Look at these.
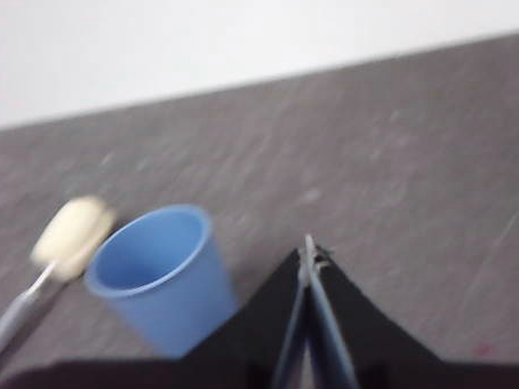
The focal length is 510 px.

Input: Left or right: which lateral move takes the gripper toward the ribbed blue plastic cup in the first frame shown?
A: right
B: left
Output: B: left
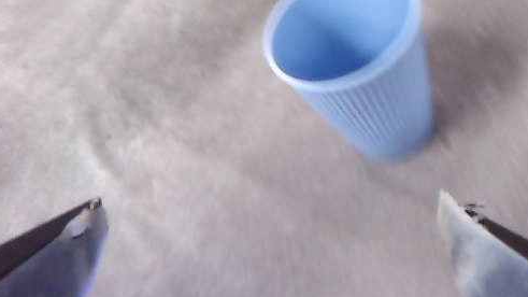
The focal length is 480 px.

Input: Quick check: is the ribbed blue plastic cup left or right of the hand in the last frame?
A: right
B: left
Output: A: right
